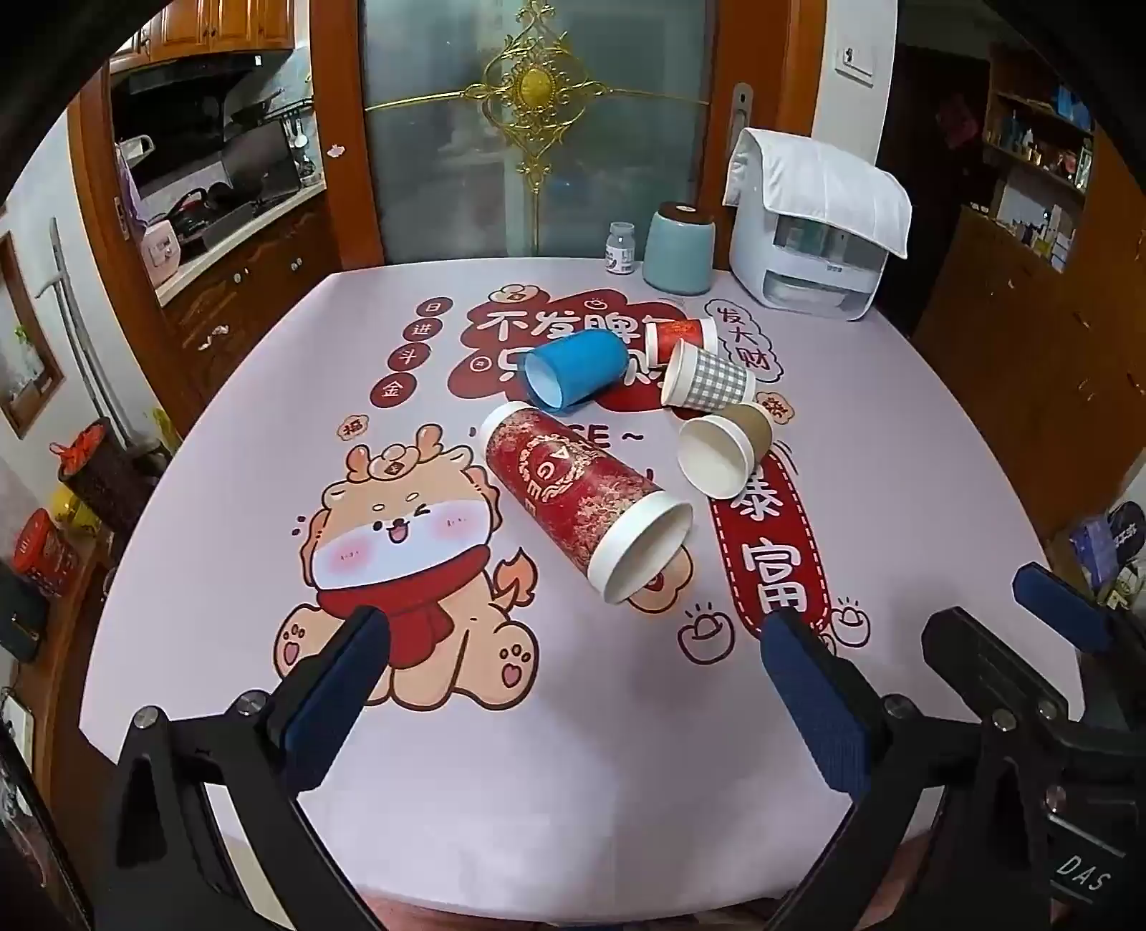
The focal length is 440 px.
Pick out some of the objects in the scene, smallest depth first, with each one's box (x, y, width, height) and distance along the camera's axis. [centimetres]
red paper cup: [478, 402, 215, 202]; 26.6 cm
brown paper cup: [678, 403, 94, 97]; 36.3 cm
blue paper cup: [519, 329, 110, 84]; 40.9 cm
checkered paper cup: [661, 340, 95, 73]; 41.0 cm
white cloth: [723, 127, 189, 132]; 44.9 cm
red paper cup: [645, 317, 73, 52]; 46.3 cm
white plastic storage box: [723, 128, 189, 191]; 53.3 cm
teal canister: [642, 202, 74, 94]; 59.8 cm
small glass bottle: [606, 222, 29, 53]; 64.9 cm

